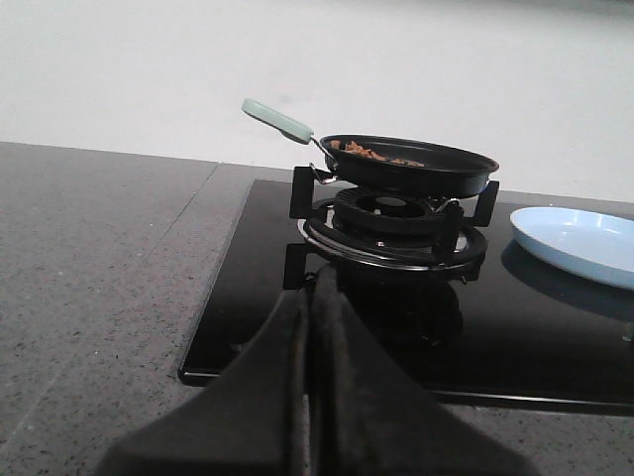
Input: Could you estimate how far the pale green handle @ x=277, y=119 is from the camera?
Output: 15.7 in
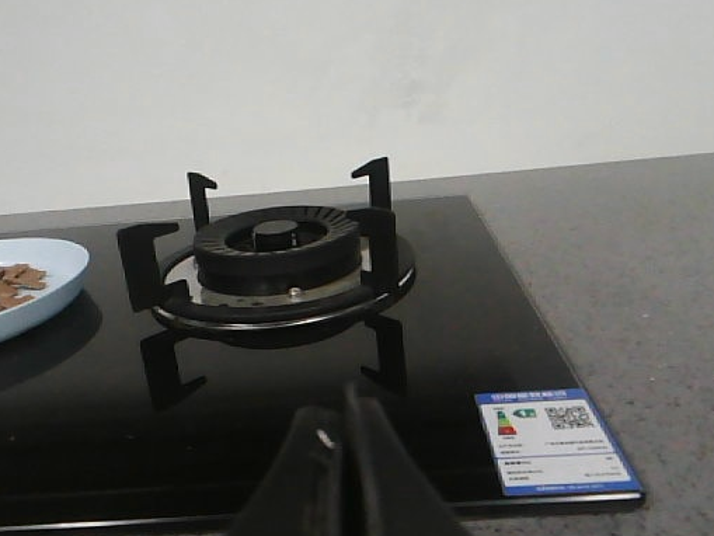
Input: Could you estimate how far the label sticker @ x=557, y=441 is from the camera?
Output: 10.5 in
